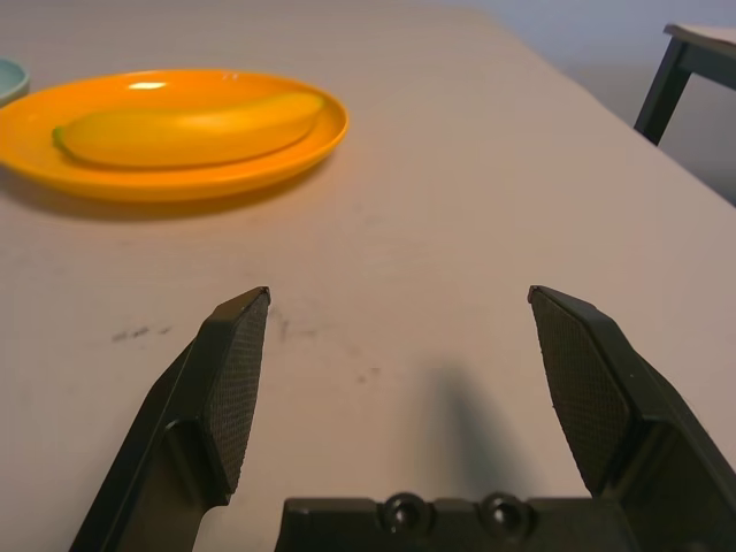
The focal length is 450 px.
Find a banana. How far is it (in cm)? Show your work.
Position in the image: (142, 138)
Opposite edges: (187, 109), (193, 164)
Apparent size = sqrt((193 - 187)^2 + (164 - 109)^2) = 55 px
Actual size ≈ 3.0 cm
Distance = focal length * actual size / apparent size = 450 * 3.0 / 55 = 24.5 cm
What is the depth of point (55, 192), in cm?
25.1
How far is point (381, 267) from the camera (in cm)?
21.6
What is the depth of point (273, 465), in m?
0.137
